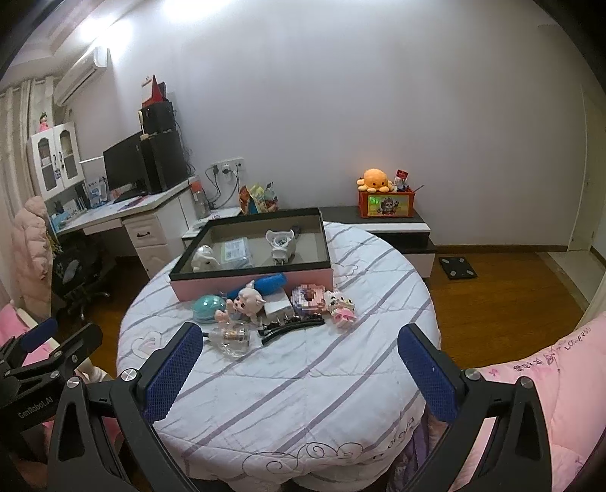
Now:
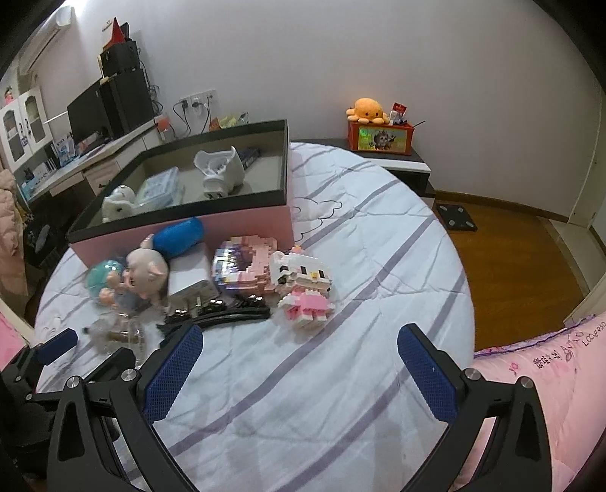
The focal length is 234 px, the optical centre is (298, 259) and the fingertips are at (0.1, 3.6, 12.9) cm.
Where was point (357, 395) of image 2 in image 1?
[371, 353]
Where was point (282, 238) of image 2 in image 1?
[327, 286]
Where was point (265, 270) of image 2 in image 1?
[322, 300]
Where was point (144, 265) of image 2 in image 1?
[254, 297]
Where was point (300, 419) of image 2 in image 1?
[344, 365]
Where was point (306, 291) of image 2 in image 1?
[344, 308]
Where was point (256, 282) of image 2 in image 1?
[317, 306]
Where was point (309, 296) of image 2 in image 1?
[345, 310]
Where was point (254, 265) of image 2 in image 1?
[315, 298]
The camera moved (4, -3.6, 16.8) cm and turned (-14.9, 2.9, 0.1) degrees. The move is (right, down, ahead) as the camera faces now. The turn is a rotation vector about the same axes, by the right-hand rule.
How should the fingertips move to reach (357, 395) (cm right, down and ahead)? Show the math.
In image 1: (371, 353)
Lens distortion: significant, but it mostly cancels in the depth
Corrected for the turn = (371, 353) rotated by (14.9, -2.9, -0.1) degrees = (354, 287)
Parallax in y = 287 - 395 = -108 px
Pixels from centre = 287 - 259 = 28 px
Depth = (focal length × move down - pixels from centre × move ahead) / parallax = (234 × (-3.6) - 28 × 16.8) / (-108) = (-842.4 - 470.4) / (-108) = -1312.8 / (-108) = 12.2 cm
Right of the camera ≈ 3.6 cm
Down from the camera ≈ 8.3 cm
Offset = (right, down, depth) - fingertips = (3.6, 8.3, 12.2) - (0.1, 3.6, 12.9) = (3.5, 4.7, -0.7) cm
Is that point where the fingertips would close? no
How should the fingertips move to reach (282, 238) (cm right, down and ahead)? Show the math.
In image 1: (327, 286)
Lens distortion: small
Corrected for the turn = (327, 286) rotated by (14.9, -2.9, -0.1) degrees = (315, 225)
Parallax in x = 315 - 282 = 33 px
Pixels from centre = 315 - 298 = 17 px
Depth = (focal length × move right - pixels from centre × move ahead) / parallax = (234 × 4 - 17 × 16.8) / 33 = (936 - 285.6) / 33 = 650.4 / 33 = 19.7 cm
Right of the camera = (x - centre x) × depth / focal length = (282 - 298) × 19.7 / 234 = -1.3 cm
Down from the camera = (y - centre y) × depth / focal length = (238 - 259) × 19.7 / 234 = -1.8 cm
Offset = (right, down, depth) - fingertips = (-1.3, -1.8, 19.7) - (0.1, 3.6, 12.9) = (-1.4, -5.4, 6.8) cm
Is that point where the fingertips would close? no
